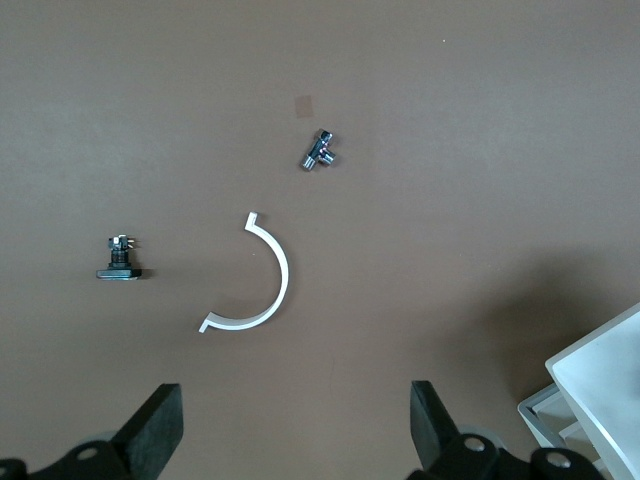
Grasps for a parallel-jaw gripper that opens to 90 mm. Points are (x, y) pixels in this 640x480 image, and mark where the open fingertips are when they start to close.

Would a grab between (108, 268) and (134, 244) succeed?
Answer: No

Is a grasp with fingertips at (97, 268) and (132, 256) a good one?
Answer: Yes

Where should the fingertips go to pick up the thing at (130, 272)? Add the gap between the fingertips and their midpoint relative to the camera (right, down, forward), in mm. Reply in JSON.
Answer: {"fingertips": [[96, 263], [138, 257]], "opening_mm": 65, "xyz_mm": [-305, 24, 571]}

